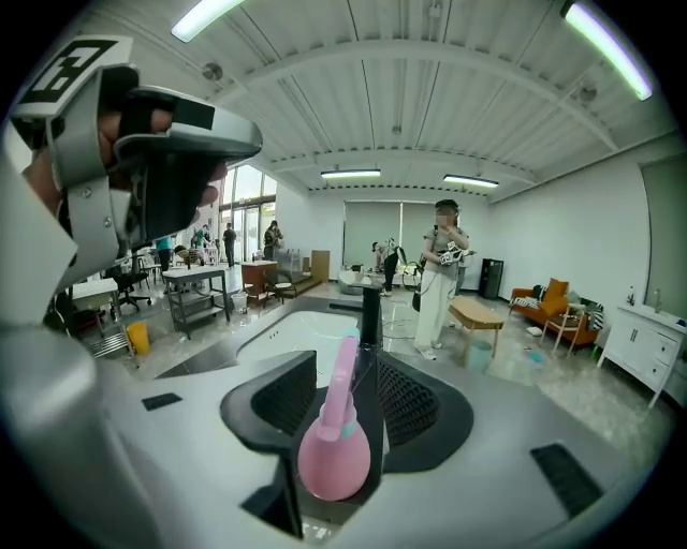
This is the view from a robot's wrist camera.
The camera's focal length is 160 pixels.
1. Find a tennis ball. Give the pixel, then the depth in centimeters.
I can't find the tennis ball in this picture.
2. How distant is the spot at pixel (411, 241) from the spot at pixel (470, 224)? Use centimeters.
It's about 188 cm.
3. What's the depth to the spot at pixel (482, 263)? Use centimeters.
Close to 395 cm.
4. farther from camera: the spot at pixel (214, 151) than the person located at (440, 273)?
No.
